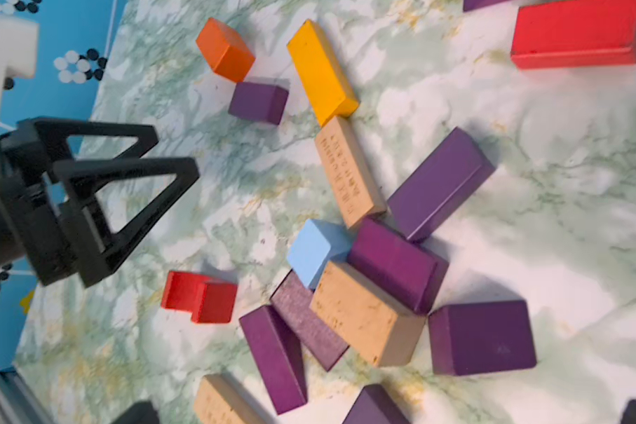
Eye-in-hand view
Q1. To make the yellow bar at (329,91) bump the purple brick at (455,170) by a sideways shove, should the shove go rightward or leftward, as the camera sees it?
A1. rightward

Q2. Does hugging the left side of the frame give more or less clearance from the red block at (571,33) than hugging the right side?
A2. more

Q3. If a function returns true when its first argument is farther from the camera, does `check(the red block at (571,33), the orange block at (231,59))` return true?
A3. no

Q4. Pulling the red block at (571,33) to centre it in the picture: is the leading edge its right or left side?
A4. left

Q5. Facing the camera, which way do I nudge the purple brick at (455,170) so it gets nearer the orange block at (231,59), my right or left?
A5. right

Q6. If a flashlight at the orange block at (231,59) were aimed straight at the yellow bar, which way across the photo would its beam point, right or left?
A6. right

